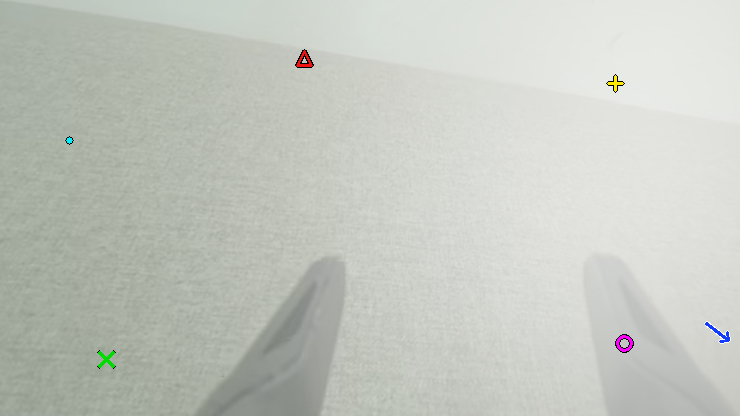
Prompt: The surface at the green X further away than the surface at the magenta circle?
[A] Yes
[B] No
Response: A

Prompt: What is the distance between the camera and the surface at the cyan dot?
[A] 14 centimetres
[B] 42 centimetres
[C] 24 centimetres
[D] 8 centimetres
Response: C

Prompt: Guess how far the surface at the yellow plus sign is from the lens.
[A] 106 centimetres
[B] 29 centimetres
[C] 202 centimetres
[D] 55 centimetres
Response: D

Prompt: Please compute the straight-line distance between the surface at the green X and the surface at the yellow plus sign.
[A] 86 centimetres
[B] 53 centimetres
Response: B

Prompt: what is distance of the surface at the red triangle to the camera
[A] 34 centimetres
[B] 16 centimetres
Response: A

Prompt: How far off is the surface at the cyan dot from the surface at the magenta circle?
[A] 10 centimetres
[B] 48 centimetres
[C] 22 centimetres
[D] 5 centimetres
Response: C

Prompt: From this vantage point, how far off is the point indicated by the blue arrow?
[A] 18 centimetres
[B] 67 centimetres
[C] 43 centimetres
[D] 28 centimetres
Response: A

